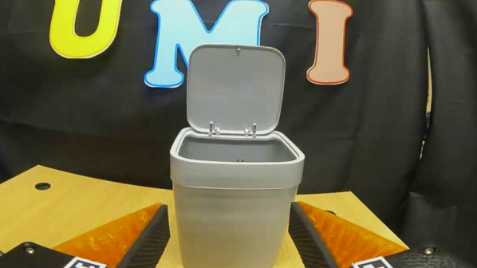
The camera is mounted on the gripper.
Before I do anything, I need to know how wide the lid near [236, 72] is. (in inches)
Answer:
7.5 inches
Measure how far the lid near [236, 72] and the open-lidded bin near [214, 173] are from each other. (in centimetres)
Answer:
23.9 centimetres
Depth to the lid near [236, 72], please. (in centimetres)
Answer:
48.5 centimetres
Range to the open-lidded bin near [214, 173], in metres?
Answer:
0.318 metres
